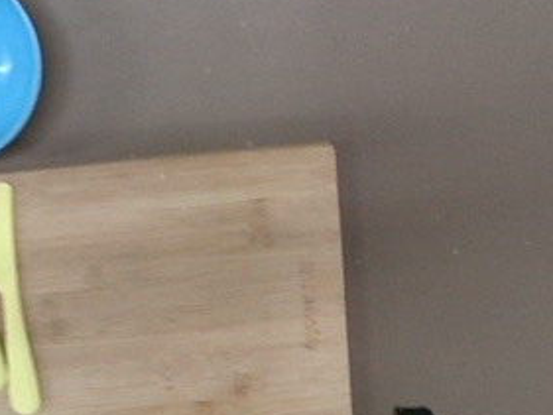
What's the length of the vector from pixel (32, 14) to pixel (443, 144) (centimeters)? ~31.0 cm
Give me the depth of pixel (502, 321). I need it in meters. ~0.605 m
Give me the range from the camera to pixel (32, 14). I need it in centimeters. ~51.1 cm
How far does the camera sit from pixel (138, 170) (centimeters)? ~53.1 cm
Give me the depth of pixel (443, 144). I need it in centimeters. ~56.7 cm
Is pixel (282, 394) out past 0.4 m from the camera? yes
